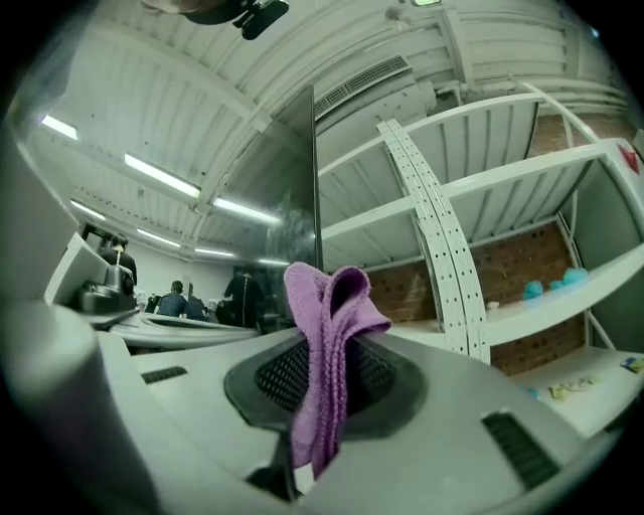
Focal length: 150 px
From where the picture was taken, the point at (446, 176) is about 30.2 inches away.
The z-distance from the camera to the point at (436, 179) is 15.9 inches.
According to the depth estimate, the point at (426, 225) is 15.1 inches from the camera.
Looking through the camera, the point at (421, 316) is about 34.1 inches away.
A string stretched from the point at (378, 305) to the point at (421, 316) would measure 12.2 inches.
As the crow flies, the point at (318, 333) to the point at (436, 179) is 22.6 inches.
